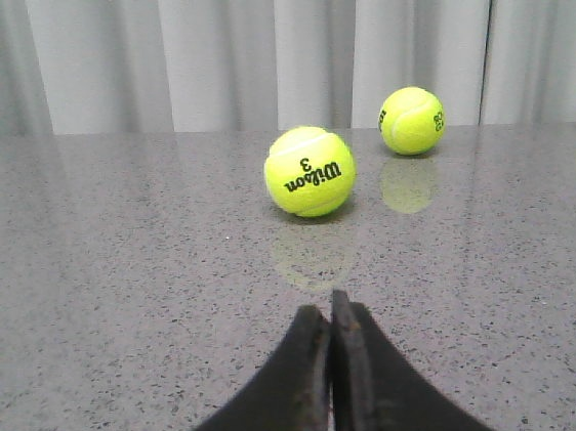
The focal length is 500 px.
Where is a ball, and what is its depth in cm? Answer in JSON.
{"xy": [311, 169], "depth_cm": 36.6}
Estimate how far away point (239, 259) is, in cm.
34.1
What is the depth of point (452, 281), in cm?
30.3
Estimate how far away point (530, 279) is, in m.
0.300
